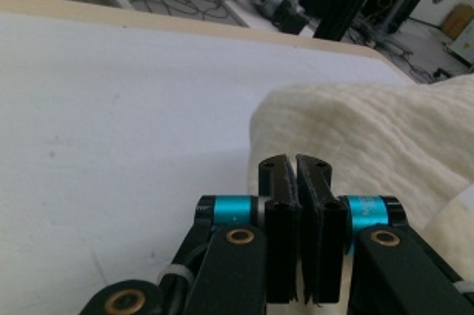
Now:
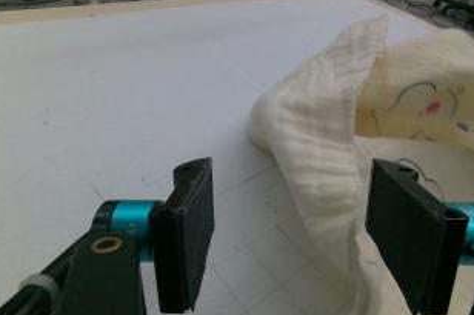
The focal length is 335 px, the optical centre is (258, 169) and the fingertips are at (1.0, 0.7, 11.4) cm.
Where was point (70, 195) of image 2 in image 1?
[64, 264]
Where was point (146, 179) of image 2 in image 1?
[157, 254]
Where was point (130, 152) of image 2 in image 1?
[142, 214]
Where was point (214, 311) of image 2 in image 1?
out of view
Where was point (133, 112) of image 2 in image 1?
[152, 158]
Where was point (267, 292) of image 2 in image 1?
out of view
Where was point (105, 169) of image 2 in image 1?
[111, 233]
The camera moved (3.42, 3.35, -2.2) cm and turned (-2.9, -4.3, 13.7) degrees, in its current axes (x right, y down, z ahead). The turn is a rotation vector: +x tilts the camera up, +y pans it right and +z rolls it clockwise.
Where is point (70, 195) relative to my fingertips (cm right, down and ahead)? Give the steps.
Same point in image 1: (64, 264)
Lens distortion: small
With the camera's turn undone = (64, 264) rotated by (2.9, 4.3, -13.7) degrees = (123, 281)
Parallax in y = 281 − 195 = 86 px
Pixels from centre = 281 − 169 = 112 px
Depth = (focal length × move down − pixels from centre × move ahead) ÷ parallax = (335 × 3.35 − 112 × (-2.2)) ÷ 86 = (1122.25 − (-246.4)) ÷ 86 = 1368.65 ÷ 86 = 15.9 cm
Right of the camera = (x − centre x) × depth ÷ focal length = (70 − 258) × 15.9 ÷ 335 = -8.9 cm
Down from the camera = (y − centre y) × depth ÷ focal length = (195 − 169) × 15.9 ÷ 335 = 1.2 cm
Offset = (right, down, depth) − fingertips = (-8.9, 1.2, 15.9) − (1.0, 0.7, 11.4) = (-9.9, 0.5, 4.5) cm
Between the fingers? no
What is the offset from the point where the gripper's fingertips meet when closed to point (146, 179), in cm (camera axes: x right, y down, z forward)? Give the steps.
Same point in image 1: (157, 254)
Lens distortion: small
With the camera's turn undone = (157, 254) rotated by (2.9, 4.3, -13.7) degrees = (205, 253)
Parallax in y = 253 − 179 = 74 px
Pixels from centre = 253 − 169 = 84 px
Depth = (focal length × move down − pixels from centre × move ahead) ÷ parallax = (335 × 3.35 − 84 × (-2.2)) ÷ 74 = (1122.25 − (-184.8)) ÷ 74 = 1307.05 ÷ 74 = 17.7 cm
Right of the camera = (x − centre x) × depth ÷ focal length = (146 − 258) × 17.7 ÷ 335 = -5.9 cm
Down from the camera = (y − centre y) × depth ÷ focal length = (179 − 169) × 17.7 ÷ 335 = 0.5 cm
Offset = (right, down, depth) − fingertips = (-5.9, 0.5, 17.7) − (1.0, 0.7, 11.4) = (-6.9, -0.2, 6.3) cm
Between the fingers? no
